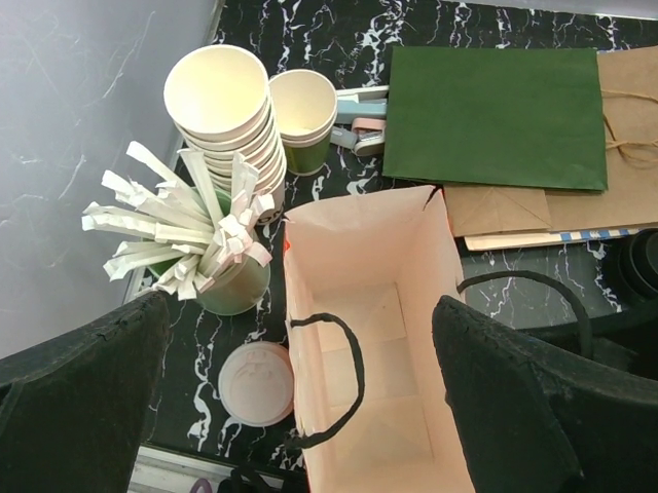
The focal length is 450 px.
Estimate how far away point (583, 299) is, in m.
0.539
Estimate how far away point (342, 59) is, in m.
0.668
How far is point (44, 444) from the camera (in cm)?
8.0
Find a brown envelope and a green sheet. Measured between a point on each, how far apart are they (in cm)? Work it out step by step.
Brown envelope: pixel (490, 210), depth: about 54.0 cm
Green sheet: pixel (497, 120), depth: about 56.8 cm
Gap in the image plane: about 11.9 cm
Depth gap = 56.8 - 54.0 = 2.8 cm
Distance = sqrt(gap in the image plane^2 + depth gap^2) = sqrt(11.9^2 + 2.8^2) = 12.2 cm
